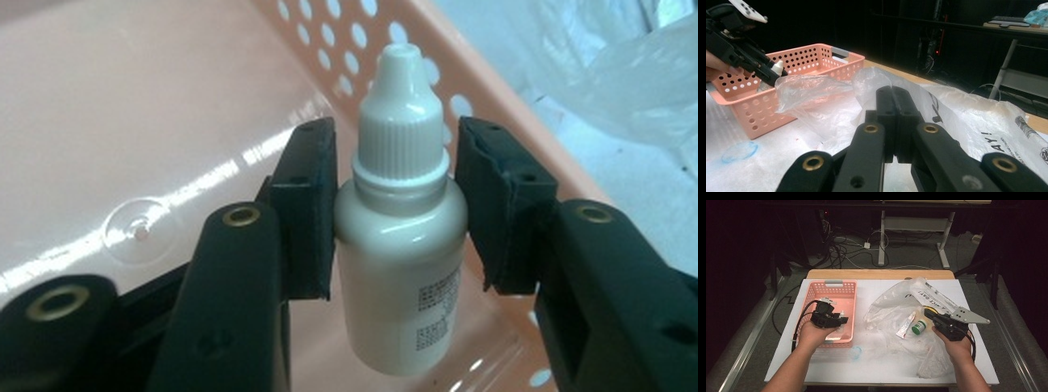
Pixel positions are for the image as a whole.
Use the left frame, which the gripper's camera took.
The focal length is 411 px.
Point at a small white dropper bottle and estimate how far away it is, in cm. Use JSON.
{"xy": [401, 244], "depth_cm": 8.8}
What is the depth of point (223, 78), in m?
0.184
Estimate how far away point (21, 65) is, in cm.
16.9
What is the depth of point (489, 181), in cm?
8.4
